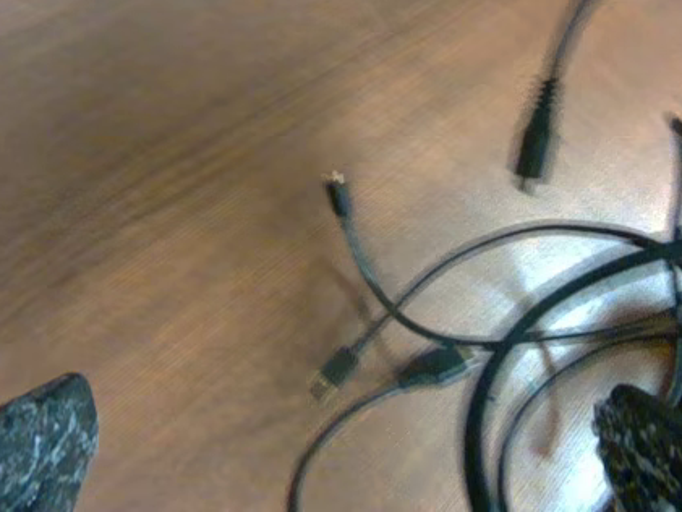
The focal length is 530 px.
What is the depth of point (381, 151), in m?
0.376
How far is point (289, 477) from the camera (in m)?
0.287
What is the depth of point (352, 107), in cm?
38.4
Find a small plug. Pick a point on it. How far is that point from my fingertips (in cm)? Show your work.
Where the fingertips would meet: at (353, 407), depth ≈ 9.5 cm
Small plug: at (337, 368), depth ≈ 31.4 cm
Forward = object depth - fingertip depth = 31.4 - 9.5 = 21.9 cm
Right of the fingertips ≈ -1.2 cm
Down from the fingertips ≈ 5.4 cm
Total distance = √(forward² + right² + down²) = √(21.9² + (-1.2)² + 5.4²) = 22.6 cm
